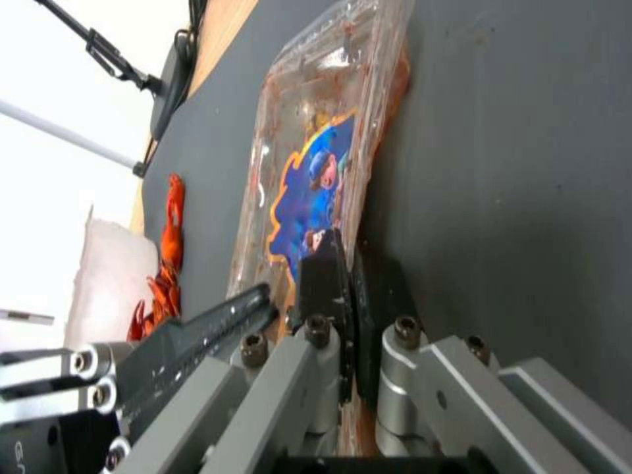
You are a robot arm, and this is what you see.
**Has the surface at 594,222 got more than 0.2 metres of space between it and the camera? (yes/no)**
no

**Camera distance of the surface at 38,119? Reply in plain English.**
In this image, the depth of the surface at 38,119 is roughly 95.6 centimetres.

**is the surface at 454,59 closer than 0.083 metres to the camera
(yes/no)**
no

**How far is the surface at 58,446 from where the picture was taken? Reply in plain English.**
From where the picture was taken, the surface at 58,446 is about 11.7 centimetres away.

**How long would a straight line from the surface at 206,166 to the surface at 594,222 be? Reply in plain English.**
The 3D distance between the surface at 206,166 and the surface at 594,222 comes to 34.3 centimetres.

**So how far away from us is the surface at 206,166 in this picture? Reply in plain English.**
The camera is separated from the surface at 206,166 by 36.2 centimetres.

